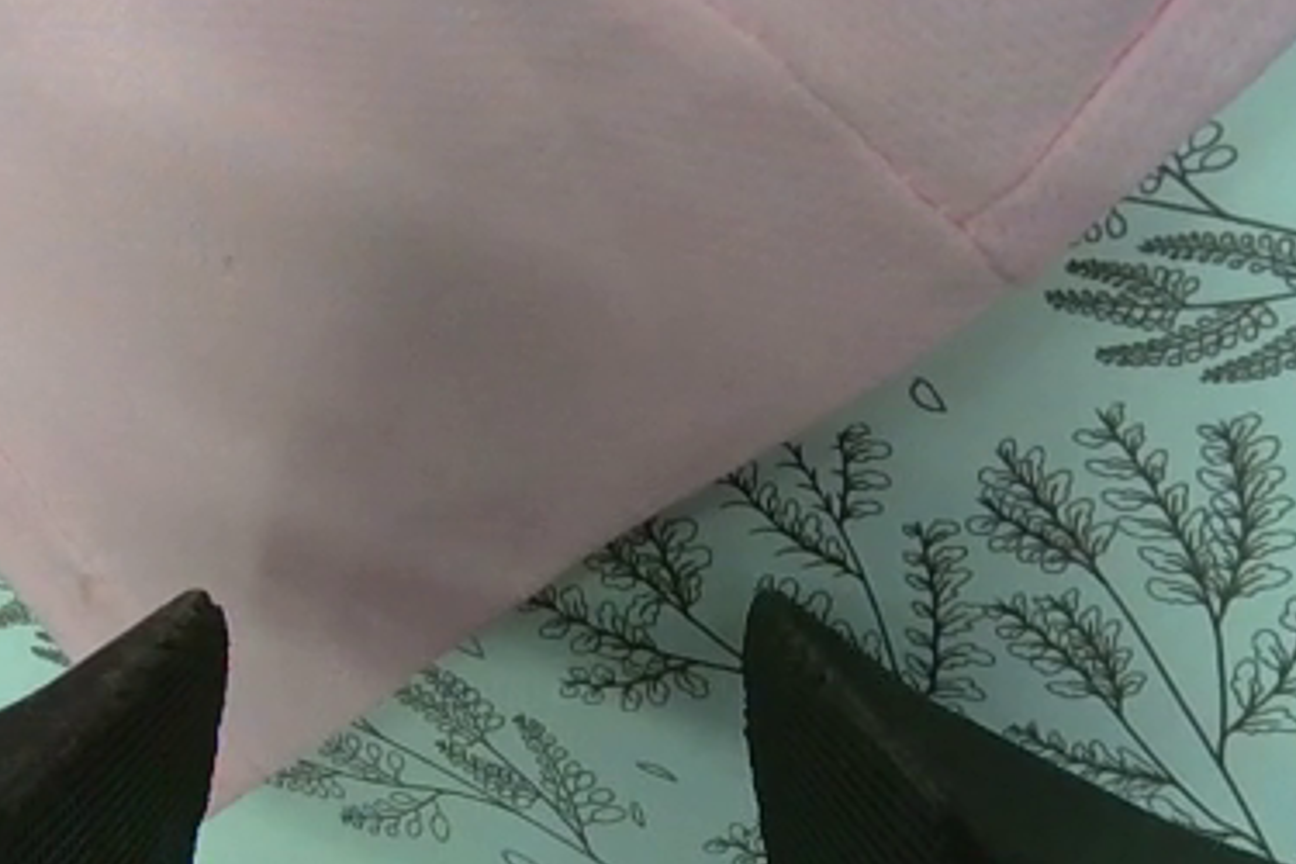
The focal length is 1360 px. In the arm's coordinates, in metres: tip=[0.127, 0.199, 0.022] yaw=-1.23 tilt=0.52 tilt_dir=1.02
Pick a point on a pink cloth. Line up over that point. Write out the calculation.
Pink cloth: at (319, 91)
Going straight down, the gripper lands at: (515, 568)
Offset right in the picture ≈ -0.022 m
Offset up in the picture ≈ 0.055 m
Picture right, in the arm's axes = (cos(yaw), sin(yaw)) = (cos(-1.23), sin(-1.23)) = (0.334, -0.942)
Picture up, in the arm's axes = (-sin(yaw), cos(yaw)) = (0.942, 0.334)
Move = offset right * picture right + offset up * picture up = -0.022 * (0.334, -0.942) + 0.055 * (0.942, 0.334) = (0.044, 0.039) m
Target = tip + move = (0.127, 0.199) + (0.044, 0.039) = (0.171, 0.238) m
Length of the move = sqrt(0.044^2 + 0.039^2) = 0.059 m
Lined up already (within 0.02 m)? 0.059 >= 0.02, so no
